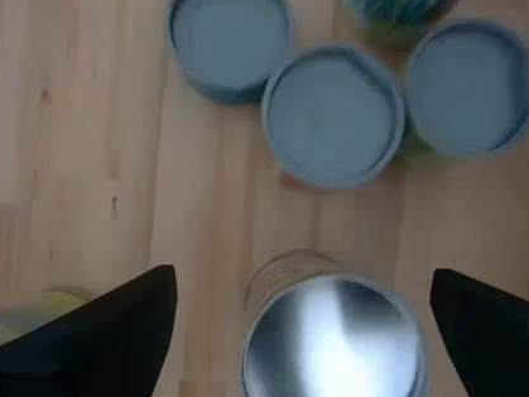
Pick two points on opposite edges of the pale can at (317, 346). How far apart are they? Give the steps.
Real size ≈ 6.1 cm
Edges: (243, 346), (424, 346)
Size in pixels = 424 - 243 = 181 px
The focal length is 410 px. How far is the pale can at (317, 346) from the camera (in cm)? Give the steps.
Depth = focal length * real size / size in pixels = 410 * 6.1 / 181 = 13.8 cm
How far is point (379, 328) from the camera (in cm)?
13.6
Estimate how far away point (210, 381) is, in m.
0.227
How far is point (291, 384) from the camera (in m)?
0.135
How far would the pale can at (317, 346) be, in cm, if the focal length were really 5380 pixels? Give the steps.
Depth = focal length * real size / size in pixels = 5380 * 6.1 / 181 = 181.3 cm
